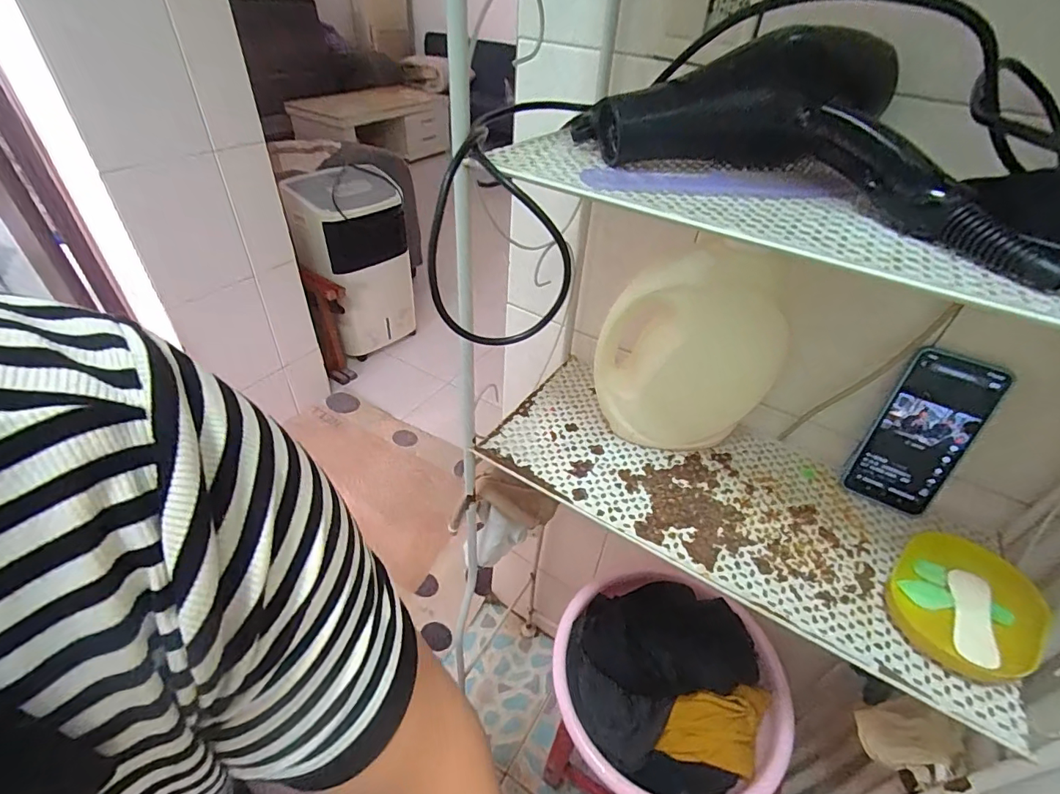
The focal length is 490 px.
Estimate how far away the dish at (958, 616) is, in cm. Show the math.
Opposite edges: (895, 560), (1043, 658)
True size parallel to the image plane ≈ 15.5 cm
Apparent size = √((1043 - 895)² + (658 - 560)²) = 178 px
Depth = focal length · true size / apparent size = 490 · 15.5 / 178 = 42.7 cm
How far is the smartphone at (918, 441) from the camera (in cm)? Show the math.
Opposite edges: (973, 358), (880, 503)
True size parallel to the image plane ≈ 17.8 cm
Apparent size = √((973 - 880)² + (503 - 358)²) = 172 px
Depth = focal length · true size / apparent size = 490 · 17.8 / 172 = 50.7 cm
